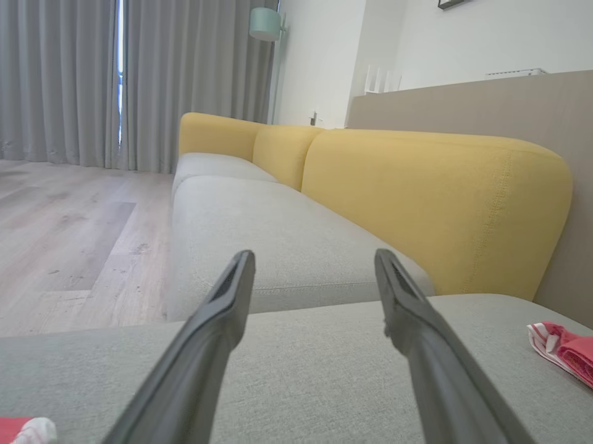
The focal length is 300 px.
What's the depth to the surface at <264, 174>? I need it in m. 1.85 m.
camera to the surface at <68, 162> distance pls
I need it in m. 2.98 m.
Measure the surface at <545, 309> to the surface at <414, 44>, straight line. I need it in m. 1.67 m.
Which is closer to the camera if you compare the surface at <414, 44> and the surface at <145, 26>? The surface at <414, 44>.
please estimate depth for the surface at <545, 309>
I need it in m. 0.53 m.
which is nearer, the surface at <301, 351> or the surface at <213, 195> The surface at <301, 351>.
